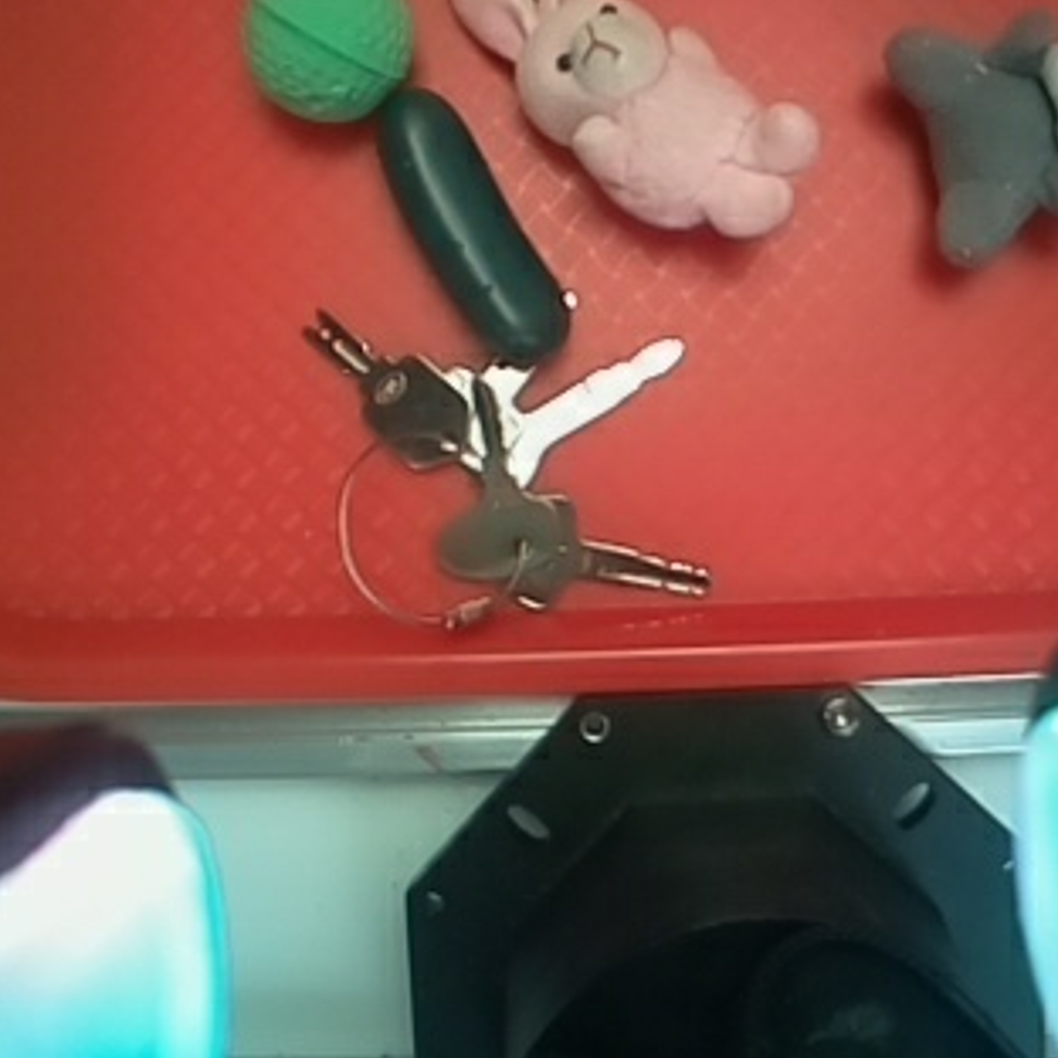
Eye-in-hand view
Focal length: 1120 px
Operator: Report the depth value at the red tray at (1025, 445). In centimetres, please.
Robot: 28.7 centimetres
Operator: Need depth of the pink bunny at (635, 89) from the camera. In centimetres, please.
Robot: 26.3 centimetres
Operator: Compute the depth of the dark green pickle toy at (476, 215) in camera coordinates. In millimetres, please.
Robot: 274 millimetres
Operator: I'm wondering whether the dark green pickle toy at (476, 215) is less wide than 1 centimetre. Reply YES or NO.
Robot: NO
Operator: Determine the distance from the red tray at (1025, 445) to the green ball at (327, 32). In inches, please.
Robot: 8.0 inches
